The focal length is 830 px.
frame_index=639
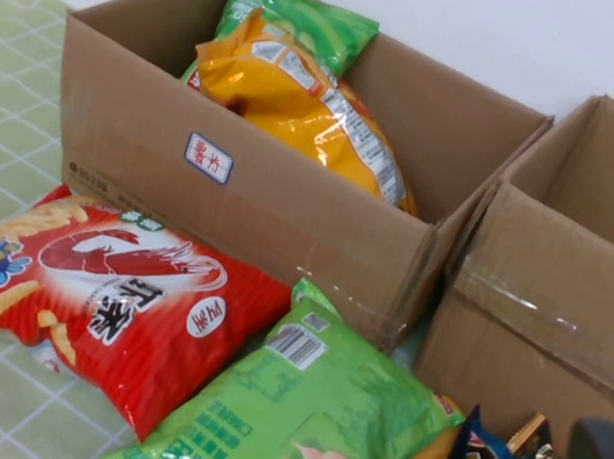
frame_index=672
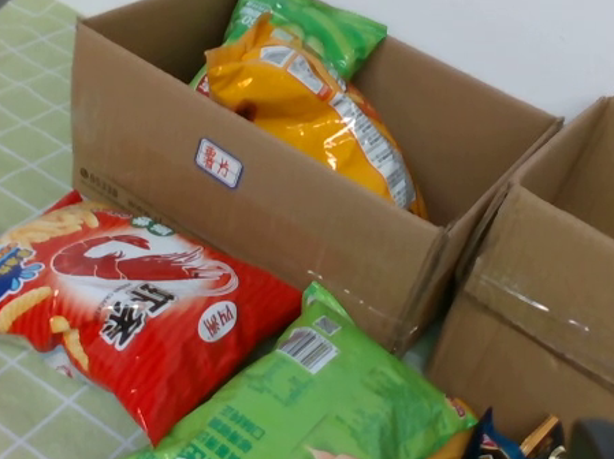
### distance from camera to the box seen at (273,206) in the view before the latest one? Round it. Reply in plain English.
It's roughly 0.56 meters from the lens.

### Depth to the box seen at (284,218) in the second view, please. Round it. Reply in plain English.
The depth is 0.57 meters.

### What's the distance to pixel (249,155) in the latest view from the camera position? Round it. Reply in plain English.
Looks like 0.56 meters.

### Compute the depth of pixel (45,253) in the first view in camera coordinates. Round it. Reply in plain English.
Approximately 0.51 meters.

